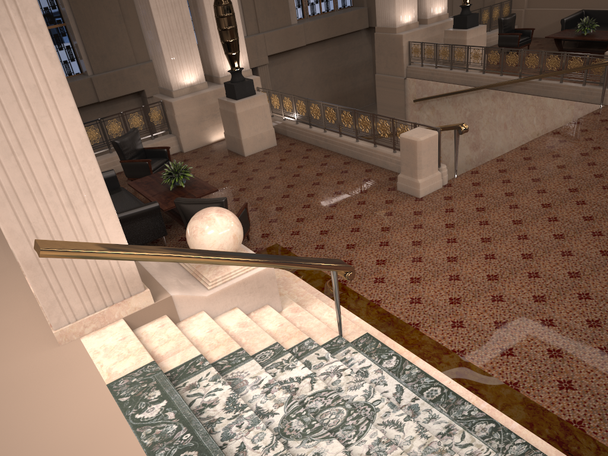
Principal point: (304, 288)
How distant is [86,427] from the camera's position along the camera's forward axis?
10.1 ft

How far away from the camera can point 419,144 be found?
6.82 metres

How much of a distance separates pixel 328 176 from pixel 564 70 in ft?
15.9

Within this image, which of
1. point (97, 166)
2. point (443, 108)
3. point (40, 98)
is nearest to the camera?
point (40, 98)

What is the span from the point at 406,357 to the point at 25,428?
298 centimetres

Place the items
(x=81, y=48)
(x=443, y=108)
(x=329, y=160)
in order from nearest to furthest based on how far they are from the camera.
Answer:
(x=329, y=160) → (x=443, y=108) → (x=81, y=48)

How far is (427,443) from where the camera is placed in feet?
10.8

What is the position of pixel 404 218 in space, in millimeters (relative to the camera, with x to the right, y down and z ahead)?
(1291, -894, 6750)

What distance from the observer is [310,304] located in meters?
5.21

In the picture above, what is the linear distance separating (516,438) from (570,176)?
4.86m

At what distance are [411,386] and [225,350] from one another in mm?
1482

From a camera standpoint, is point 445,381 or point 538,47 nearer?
point 445,381

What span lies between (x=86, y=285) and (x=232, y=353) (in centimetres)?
115

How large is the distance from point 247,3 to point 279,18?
130 centimetres

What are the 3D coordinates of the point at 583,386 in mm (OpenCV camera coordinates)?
(2177, 765, 4076)

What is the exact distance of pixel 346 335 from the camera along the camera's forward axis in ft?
15.5

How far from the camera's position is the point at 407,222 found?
6.65 m

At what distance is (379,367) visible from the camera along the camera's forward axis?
4.13 meters

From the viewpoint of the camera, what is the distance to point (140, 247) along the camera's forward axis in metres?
3.29

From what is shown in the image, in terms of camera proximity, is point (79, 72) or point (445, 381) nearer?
point (445, 381)

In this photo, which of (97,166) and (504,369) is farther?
(504,369)

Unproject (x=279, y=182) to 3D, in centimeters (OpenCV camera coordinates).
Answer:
(-38, -168, 832)

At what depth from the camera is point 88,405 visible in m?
3.25
